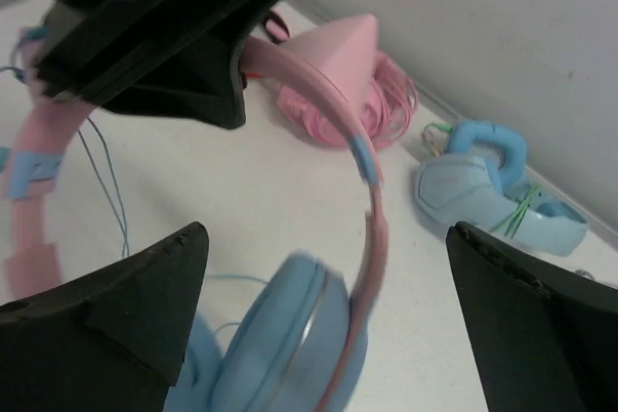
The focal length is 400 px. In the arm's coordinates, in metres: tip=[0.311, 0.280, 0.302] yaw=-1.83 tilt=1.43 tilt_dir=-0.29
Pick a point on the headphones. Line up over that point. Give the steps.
Headphones: pixel (294, 356)
Spot straight below the gripper: (305, 272)
Offset right in the picture ≈ -0.005 m
Offset up in the picture ≈ -0.036 m
Picture right, in the arm's axes = (cos(yaw), sin(yaw)) = (cos(-1.83), sin(-1.83)) = (-0.256, -0.967)
Picture up, in the arm's axes = (-sin(yaw), cos(yaw)) = (0.967, -0.256)
Move = offset right · picture right + offset up · picture up = -0.005 · (-0.256, -0.967) + (-0.036) · (0.967, -0.256) = (-0.034, 0.014) m
Target = tip + move = (0.311, 0.280) + (-0.034, 0.014) = (0.277, 0.294) m
Length of the move = √((-0.034)² + 0.014²) = 0.037 m
Already lined up (within 0.02 m)? 0.037 ≥ 0.02, so no
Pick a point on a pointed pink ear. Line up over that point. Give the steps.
Pointed pink ear: pixel (340, 47)
Spot straight below the gripper: (305, 272)
Offset right in the picture ≈ 0.003 m
Offset up in the picture ≈ 0.083 m
Picture right, in the arm's axes = (cos(yaw), sin(yaw)) = (cos(-1.83), sin(-1.83)) = (-0.256, -0.967)
Picture up, in the arm's axes = (-sin(yaw), cos(yaw)) = (0.967, -0.256)
Move = offset right · picture right + offset up · picture up = 0.003 · (-0.256, -0.967) + 0.083 · (0.967, -0.256) = (0.079, -0.024) m
Target = tip + move = (0.311, 0.280) + (0.079, -0.024) = (0.390, 0.256) m
Length of the move = √(0.079² + (-0.024)²) = 0.083 m
Already lined up (within 0.02 m)? 0.083 ≥ 0.02, so no
